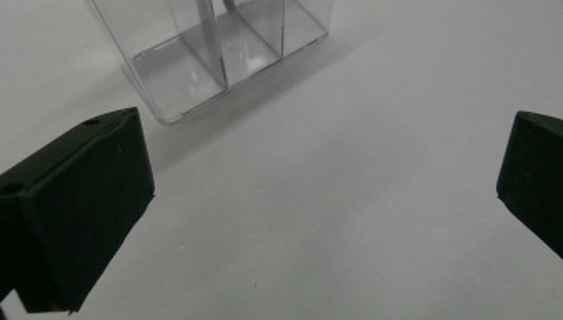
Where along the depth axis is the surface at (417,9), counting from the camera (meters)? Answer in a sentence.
The camera is separated from the surface at (417,9) by 0.258 m.
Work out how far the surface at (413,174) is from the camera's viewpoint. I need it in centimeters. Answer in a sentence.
Measured from the camera, the surface at (413,174) is 19.9 cm away.
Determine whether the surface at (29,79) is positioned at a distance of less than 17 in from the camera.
yep
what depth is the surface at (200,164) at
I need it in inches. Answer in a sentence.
The surface at (200,164) is at a depth of 7.9 in.
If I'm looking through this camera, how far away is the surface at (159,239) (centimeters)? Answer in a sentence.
The surface at (159,239) appears at a camera distance of 18.2 cm.
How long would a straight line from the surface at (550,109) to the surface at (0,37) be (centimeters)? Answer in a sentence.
The vector from the surface at (550,109) to the surface at (0,37) has a length of 35.4 cm.
